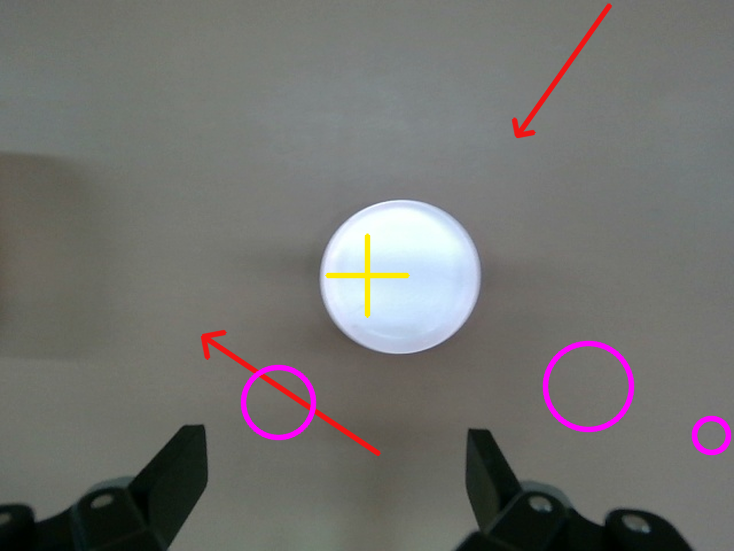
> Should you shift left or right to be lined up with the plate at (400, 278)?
right
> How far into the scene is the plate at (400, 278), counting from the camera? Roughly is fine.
53 cm
